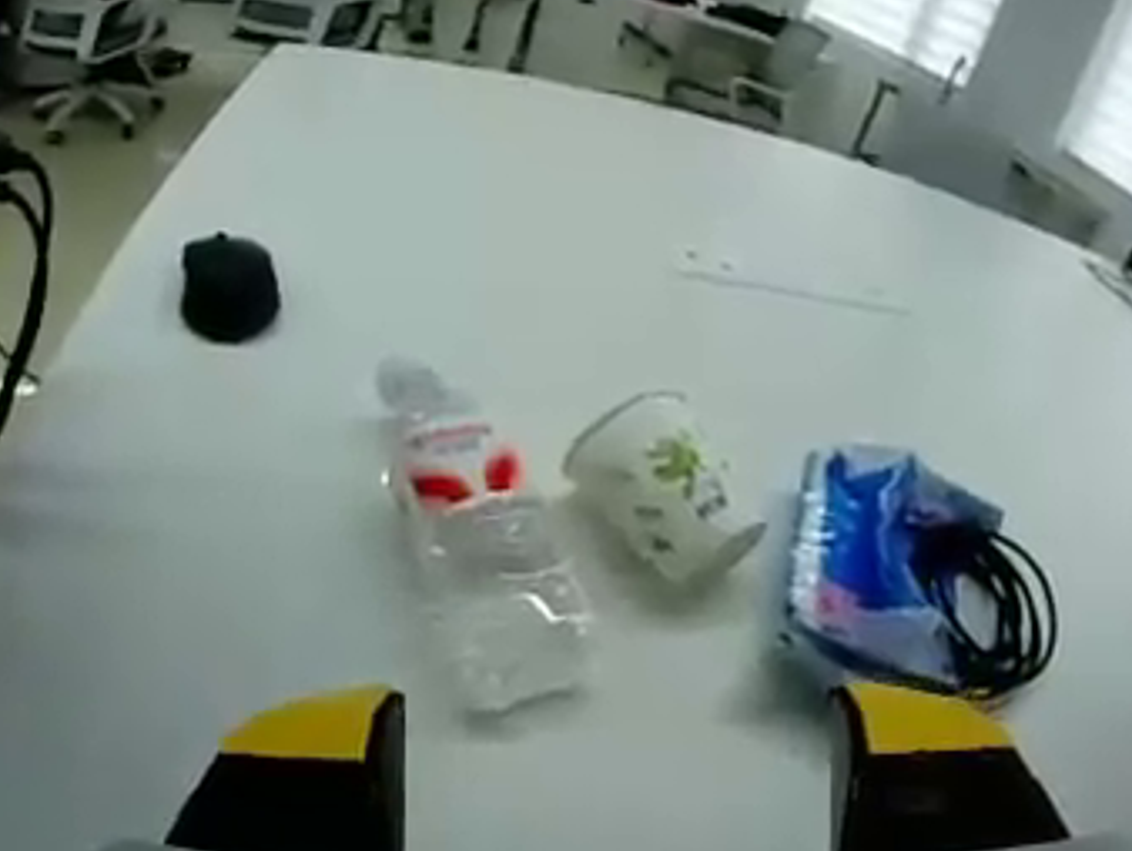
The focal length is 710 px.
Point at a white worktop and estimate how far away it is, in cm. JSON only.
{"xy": [627, 252], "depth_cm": 61.9}
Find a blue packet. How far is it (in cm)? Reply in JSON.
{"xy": [869, 564], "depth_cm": 33.9}
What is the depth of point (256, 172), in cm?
55.0
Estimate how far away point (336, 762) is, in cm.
8.2
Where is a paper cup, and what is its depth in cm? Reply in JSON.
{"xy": [661, 490], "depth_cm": 31.0}
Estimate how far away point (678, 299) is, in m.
0.575
